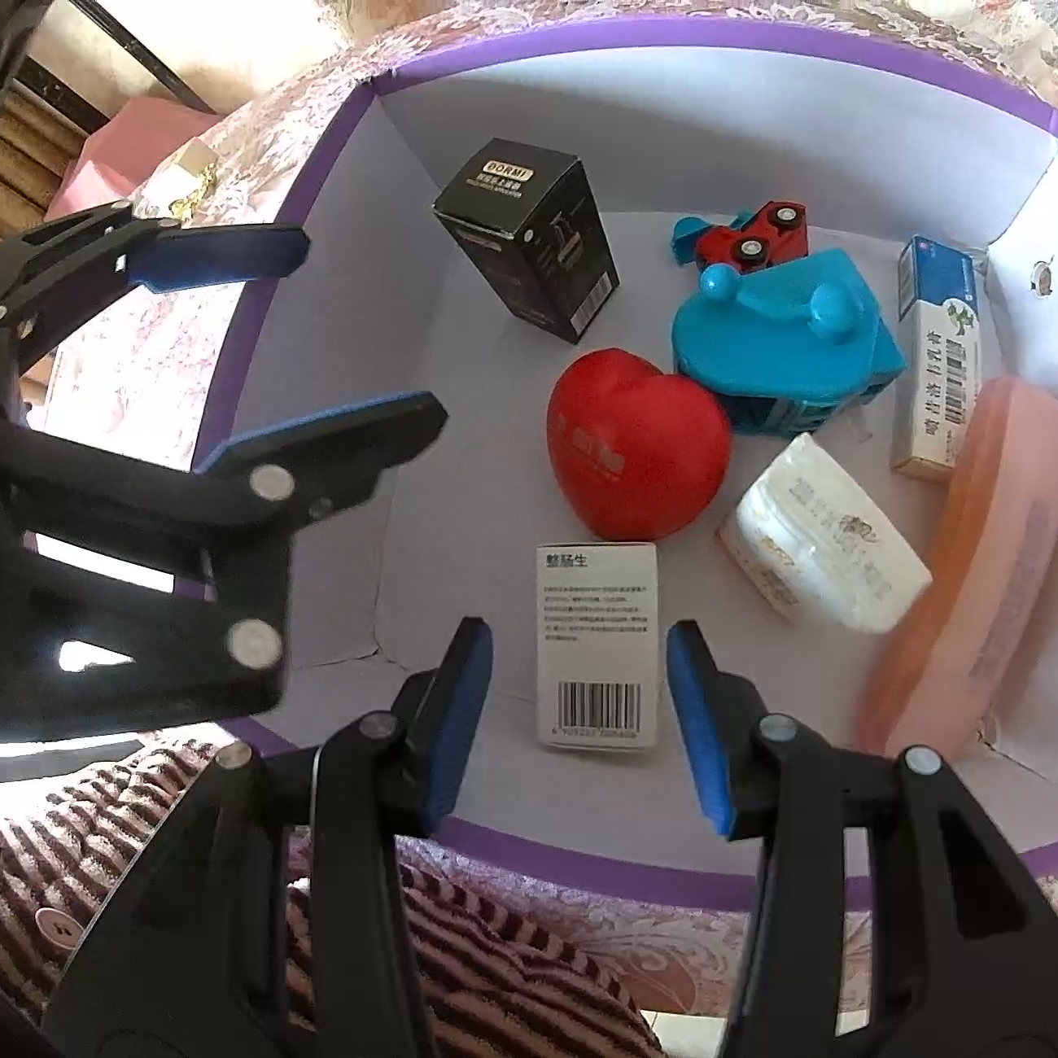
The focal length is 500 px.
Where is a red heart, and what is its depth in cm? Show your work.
Position in the image: (634, 448)
Edges: (547, 414), (717, 491)
Span in pixels = sqrt((717 - 547)^2 + (491 - 414)^2) = 187 px
Actual span ≈ 6.4 cm
Depth = focal length * actual span / span in pixels = 500 * 6.4 / 187 = 17.1 cm
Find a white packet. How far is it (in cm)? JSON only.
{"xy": [826, 536], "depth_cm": 11.3}
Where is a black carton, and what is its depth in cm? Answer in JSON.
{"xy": [528, 237], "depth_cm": 13.9}
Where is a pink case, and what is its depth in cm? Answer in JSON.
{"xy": [989, 554], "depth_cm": 12.3}
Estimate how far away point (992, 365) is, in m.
0.169
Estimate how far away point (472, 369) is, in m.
0.225
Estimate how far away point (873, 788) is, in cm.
6.3
